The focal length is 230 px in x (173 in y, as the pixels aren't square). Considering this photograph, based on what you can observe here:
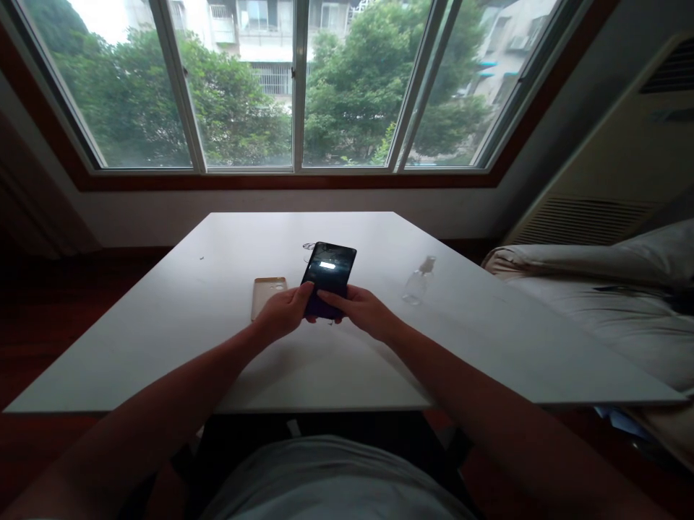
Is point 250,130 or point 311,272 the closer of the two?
point 311,272

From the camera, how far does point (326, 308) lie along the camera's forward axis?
369mm

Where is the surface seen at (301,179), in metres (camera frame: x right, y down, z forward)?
(-0.345, -0.806, 1.662)

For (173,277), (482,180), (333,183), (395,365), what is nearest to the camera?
(395,365)

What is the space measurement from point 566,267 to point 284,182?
1.754 metres

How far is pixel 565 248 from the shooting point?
1485 millimetres

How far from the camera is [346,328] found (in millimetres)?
423

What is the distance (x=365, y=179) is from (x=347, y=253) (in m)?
1.630

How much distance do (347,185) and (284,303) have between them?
174.5 cm

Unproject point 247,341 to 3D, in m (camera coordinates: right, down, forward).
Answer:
(-0.135, 0.150, 0.286)

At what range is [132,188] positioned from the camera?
4.498 ft

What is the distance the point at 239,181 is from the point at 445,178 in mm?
1661

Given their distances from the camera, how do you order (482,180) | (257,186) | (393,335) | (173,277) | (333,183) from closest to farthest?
(393,335)
(173,277)
(257,186)
(333,183)
(482,180)

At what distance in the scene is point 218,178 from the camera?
4.957 ft

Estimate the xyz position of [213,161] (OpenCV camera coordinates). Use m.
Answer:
(-3.446, -3.437, 5.192)

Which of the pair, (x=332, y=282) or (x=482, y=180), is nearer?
(x=332, y=282)

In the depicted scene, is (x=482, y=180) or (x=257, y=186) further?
(x=482, y=180)

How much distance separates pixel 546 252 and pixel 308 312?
159.1cm

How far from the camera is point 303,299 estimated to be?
346mm

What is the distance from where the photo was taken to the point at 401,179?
1959 millimetres

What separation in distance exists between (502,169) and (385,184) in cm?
95.3

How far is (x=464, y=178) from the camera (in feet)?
7.131

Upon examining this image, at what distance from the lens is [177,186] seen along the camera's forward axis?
1469 millimetres
